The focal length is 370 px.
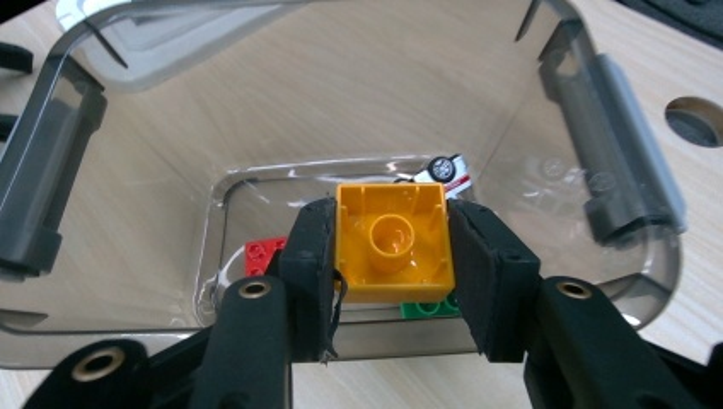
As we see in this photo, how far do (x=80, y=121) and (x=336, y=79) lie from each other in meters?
0.195

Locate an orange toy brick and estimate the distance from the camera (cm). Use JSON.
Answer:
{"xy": [394, 241], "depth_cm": 10.6}

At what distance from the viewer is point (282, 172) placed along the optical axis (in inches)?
11.08

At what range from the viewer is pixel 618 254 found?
0.127m

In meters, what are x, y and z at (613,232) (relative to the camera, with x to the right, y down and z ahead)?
(0.090, 0.010, 0.132)

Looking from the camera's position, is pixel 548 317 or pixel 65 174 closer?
pixel 548 317

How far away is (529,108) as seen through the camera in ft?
0.624

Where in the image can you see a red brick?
(263, 254)

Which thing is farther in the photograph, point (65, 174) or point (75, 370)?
point (65, 174)

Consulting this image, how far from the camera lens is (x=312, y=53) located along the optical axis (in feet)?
1.075

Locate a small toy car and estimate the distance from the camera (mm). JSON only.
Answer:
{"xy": [444, 171], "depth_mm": 223}

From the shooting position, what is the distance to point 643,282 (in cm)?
11.0

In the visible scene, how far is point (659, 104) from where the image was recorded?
0.297 metres

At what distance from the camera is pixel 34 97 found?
0.159 metres

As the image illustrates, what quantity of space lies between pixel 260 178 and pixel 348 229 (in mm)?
189

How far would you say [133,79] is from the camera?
19.8cm

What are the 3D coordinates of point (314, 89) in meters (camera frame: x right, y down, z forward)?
(-0.039, -0.098, 0.316)

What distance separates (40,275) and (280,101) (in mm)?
212

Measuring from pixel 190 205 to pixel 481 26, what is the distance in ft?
0.710

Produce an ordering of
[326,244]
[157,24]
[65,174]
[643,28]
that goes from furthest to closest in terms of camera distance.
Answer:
1. [643,28]
2. [157,24]
3. [65,174]
4. [326,244]
